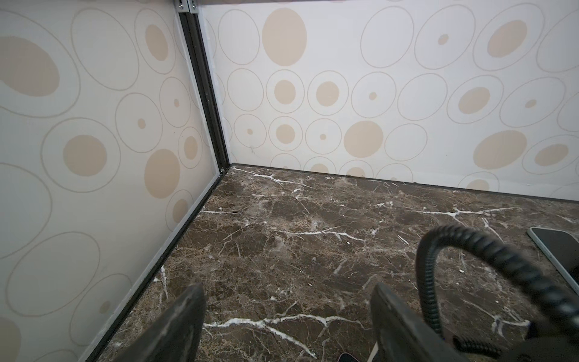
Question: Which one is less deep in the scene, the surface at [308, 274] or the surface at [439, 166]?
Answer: surface at [308, 274]

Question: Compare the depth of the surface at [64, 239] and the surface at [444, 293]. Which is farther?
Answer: surface at [444, 293]

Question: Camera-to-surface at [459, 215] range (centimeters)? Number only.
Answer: 47.9

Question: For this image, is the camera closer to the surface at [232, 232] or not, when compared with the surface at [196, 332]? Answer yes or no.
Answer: no

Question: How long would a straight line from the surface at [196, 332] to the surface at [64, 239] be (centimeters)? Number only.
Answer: 34.6

